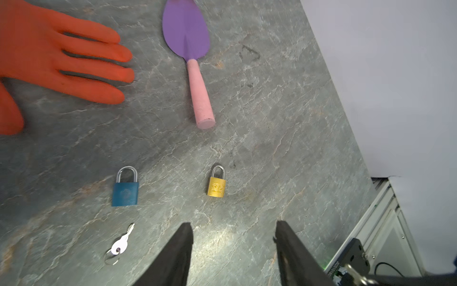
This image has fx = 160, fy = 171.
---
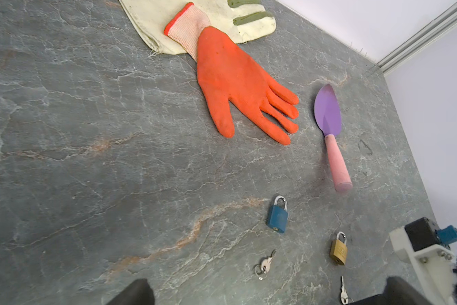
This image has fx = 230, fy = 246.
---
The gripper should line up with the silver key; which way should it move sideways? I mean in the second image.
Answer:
right
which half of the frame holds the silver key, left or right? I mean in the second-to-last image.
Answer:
left
